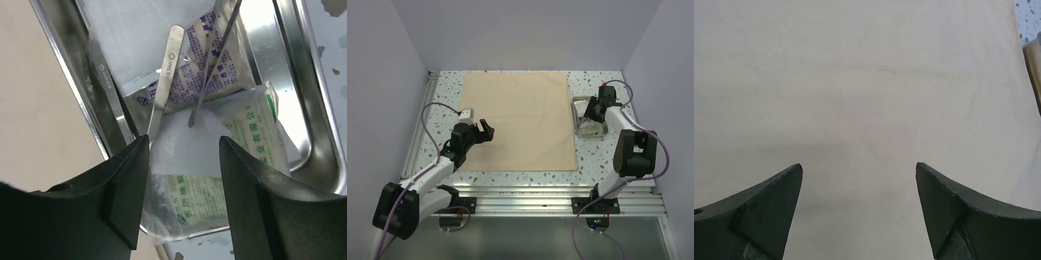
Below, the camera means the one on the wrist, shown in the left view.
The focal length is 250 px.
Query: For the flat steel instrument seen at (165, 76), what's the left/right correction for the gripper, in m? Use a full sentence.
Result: The lateral move that lines the hand up with the flat steel instrument seen at (165, 76) is 0.013 metres to the left.
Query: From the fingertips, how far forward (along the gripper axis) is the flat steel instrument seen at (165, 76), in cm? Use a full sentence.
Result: Only counting the approach direction, the flat steel instrument seen at (165, 76) is forward of the fingertip plane by 4.8 centimetres.
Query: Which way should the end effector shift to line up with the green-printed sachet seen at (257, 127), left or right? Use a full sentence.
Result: Relative to the gripper, the green-printed sachet seen at (257, 127) is on the right.
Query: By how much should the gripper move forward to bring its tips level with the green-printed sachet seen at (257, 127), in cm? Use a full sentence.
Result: Only counting the approach direction, the green-printed sachet seen at (257, 127) is forward of the fingertip plane by 1.5 centimetres.
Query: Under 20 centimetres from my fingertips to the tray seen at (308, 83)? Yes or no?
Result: Yes.
